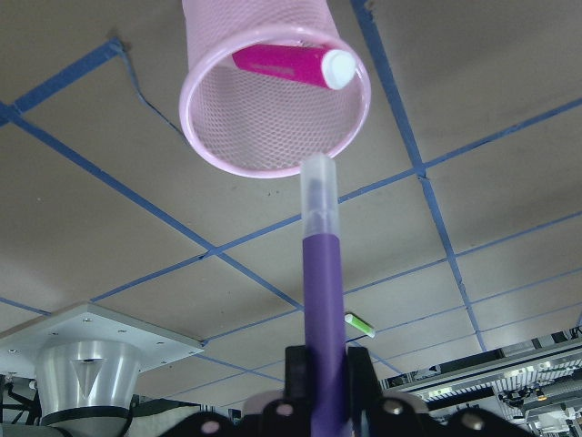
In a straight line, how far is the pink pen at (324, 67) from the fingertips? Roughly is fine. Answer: Approximately 12 centimetres.
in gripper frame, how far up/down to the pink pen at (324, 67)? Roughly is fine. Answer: 11 centimetres up.
